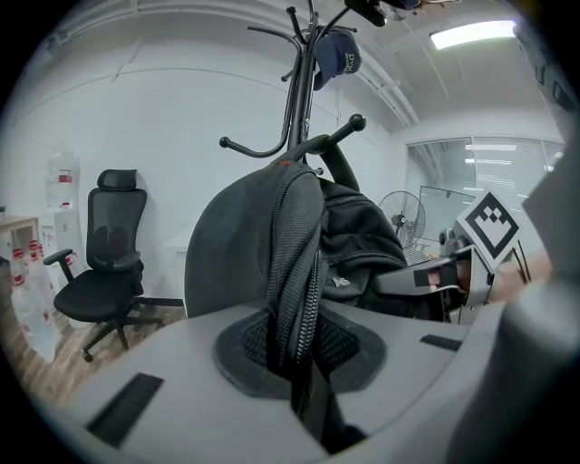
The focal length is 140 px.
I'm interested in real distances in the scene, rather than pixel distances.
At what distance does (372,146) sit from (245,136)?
1799mm

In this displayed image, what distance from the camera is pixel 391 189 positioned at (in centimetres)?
200.0

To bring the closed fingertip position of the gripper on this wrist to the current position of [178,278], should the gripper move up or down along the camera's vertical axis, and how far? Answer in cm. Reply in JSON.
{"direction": "down", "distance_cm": 34.4}

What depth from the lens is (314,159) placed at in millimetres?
1295

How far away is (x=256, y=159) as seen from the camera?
106.6 cm

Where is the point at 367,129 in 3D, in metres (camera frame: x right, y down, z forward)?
(1.107, -1.482, 1.573)

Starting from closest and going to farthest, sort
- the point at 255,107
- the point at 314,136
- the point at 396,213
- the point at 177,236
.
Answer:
the point at 177,236 → the point at 255,107 → the point at 314,136 → the point at 396,213

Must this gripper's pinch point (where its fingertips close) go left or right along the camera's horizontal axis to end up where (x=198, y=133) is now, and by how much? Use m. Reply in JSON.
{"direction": "left", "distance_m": 0.732}

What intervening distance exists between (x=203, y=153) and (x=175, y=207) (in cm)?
47.0

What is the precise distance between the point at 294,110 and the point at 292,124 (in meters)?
0.032

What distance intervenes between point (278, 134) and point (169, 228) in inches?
47.95

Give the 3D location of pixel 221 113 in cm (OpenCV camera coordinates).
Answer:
(-57.6, -96.5, 85.0)

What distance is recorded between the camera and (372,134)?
5.378 ft

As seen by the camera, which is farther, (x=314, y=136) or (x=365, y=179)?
(x=365, y=179)

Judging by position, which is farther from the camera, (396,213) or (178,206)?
(396,213)

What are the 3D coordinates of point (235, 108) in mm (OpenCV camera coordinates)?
(-479, -1041, 883)

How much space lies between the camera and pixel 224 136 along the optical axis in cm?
91.0

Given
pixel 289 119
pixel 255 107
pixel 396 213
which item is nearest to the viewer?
pixel 289 119

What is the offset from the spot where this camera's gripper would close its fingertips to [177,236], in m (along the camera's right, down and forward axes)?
(-0.547, -0.023, 0.425)

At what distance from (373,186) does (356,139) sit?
71.7 centimetres

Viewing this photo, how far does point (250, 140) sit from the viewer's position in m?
1.006

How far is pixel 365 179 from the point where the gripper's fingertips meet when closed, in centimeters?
201.7

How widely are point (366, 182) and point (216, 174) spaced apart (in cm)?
181.2

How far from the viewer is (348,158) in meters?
1.489

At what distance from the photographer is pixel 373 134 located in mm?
1646

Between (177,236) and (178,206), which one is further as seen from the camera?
(178,206)

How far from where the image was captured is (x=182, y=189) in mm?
852
